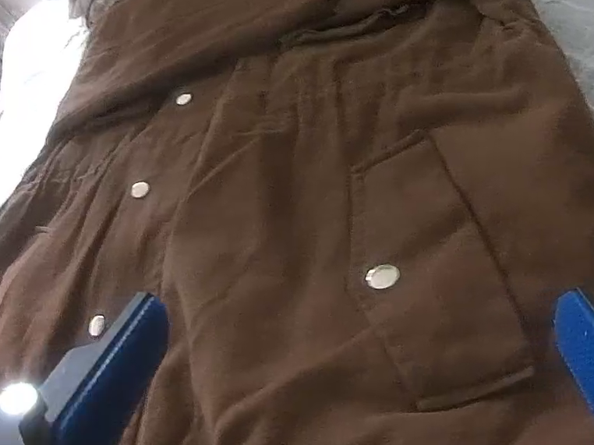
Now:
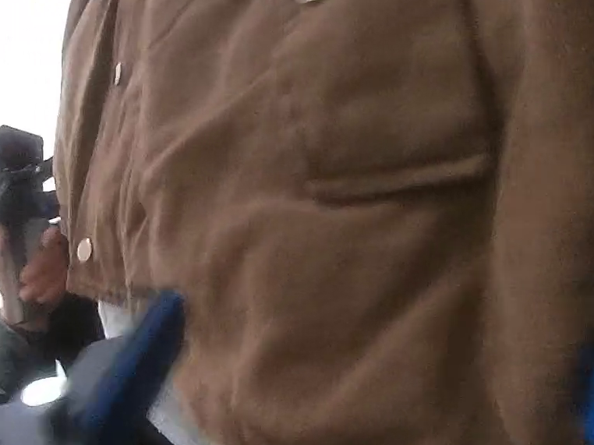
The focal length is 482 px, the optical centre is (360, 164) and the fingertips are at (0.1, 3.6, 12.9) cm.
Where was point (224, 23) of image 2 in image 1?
[286, 296]
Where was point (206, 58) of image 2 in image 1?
[276, 321]
